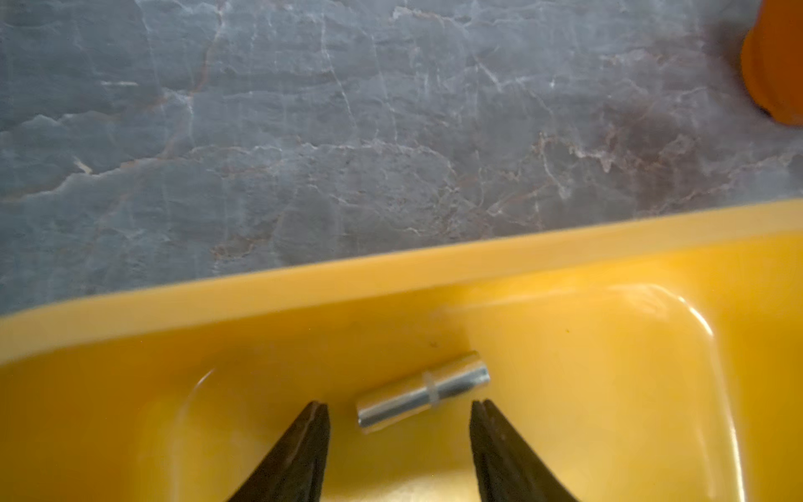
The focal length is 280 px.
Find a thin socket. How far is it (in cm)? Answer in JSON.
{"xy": [408, 396], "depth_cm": 9.6}
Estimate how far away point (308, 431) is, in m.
0.077
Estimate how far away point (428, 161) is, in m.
0.115
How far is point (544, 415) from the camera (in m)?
0.107
